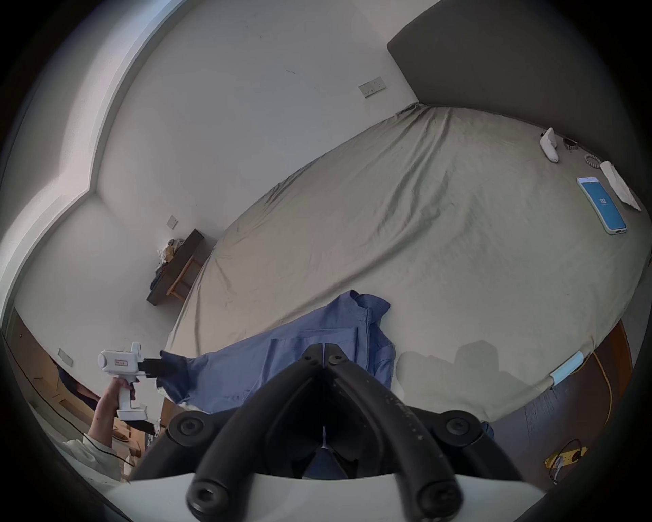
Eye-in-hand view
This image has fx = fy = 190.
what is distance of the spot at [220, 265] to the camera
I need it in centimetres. 100.3
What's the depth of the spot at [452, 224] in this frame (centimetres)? 29.0
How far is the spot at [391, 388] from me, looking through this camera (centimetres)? 19.7
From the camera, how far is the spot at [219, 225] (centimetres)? 166.1
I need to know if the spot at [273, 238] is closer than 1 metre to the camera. yes
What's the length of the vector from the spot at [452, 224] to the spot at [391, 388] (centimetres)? 27.9
